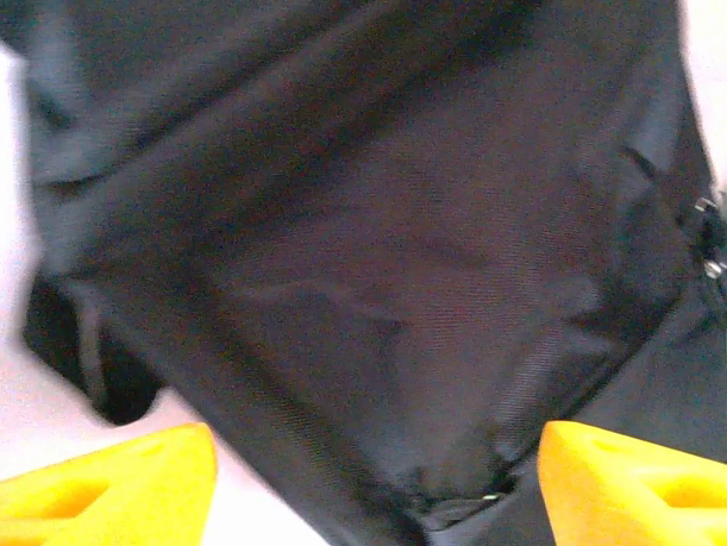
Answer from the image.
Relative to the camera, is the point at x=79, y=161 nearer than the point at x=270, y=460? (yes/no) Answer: yes
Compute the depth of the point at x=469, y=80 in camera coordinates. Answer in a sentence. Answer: Looking through the camera, the point at x=469, y=80 is about 17.2 centimetres away.
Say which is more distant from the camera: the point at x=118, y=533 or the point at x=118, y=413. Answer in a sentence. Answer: Of the point at x=118, y=533 and the point at x=118, y=413, the camera is farther from the point at x=118, y=413.
